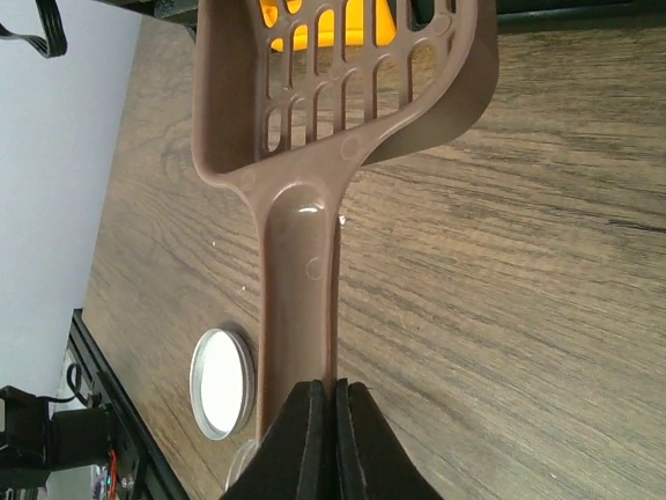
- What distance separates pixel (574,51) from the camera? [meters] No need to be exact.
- 0.19 meters
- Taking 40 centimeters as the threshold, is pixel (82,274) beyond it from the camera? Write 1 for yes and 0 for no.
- 1
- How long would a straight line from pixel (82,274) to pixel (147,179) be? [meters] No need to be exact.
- 0.30 meters
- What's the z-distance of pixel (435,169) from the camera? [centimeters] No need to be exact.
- 24 centimeters
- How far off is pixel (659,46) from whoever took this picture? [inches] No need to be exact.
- 7 inches
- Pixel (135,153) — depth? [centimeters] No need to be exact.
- 61 centimeters
